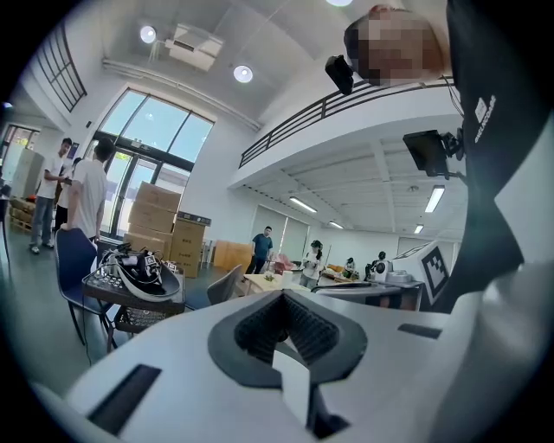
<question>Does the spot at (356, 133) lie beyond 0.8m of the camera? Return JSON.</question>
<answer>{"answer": true}</answer>
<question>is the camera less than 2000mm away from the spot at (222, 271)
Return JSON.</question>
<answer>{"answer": false}</answer>
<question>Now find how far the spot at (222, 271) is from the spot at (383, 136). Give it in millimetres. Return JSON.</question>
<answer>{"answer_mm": 4257}</answer>
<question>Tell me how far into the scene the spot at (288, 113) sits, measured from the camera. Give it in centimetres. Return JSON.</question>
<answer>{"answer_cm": 276.7}</answer>
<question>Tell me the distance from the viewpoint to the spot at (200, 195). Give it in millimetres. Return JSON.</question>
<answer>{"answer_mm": 3312}</answer>
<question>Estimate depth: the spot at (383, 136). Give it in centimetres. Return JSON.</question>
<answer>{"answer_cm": 98.5}</answer>
